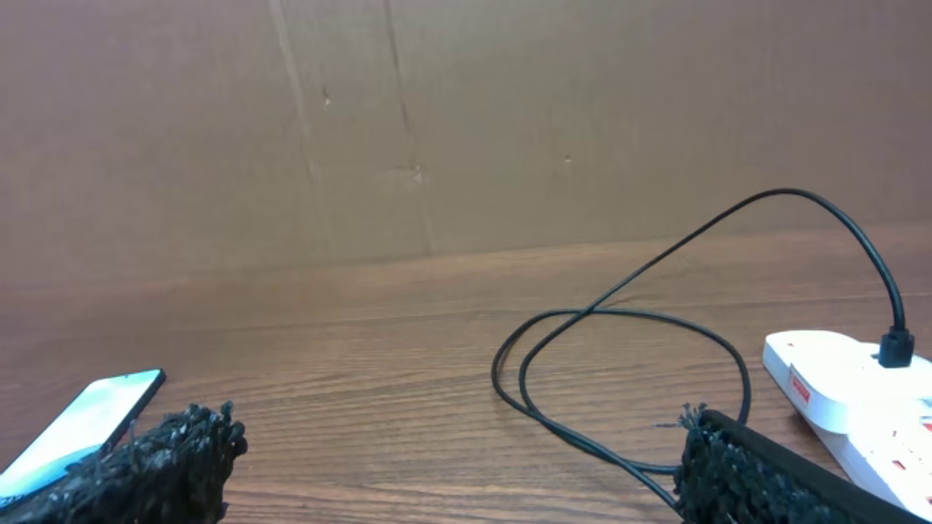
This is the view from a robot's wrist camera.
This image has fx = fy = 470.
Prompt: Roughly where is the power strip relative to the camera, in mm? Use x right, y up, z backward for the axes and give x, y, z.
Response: 220, -78, -257

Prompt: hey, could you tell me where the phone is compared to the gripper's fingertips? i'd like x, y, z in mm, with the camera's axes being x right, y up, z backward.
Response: -316, -107, -302

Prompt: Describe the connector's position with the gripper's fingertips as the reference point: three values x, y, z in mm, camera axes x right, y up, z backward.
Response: 243, -11, -167

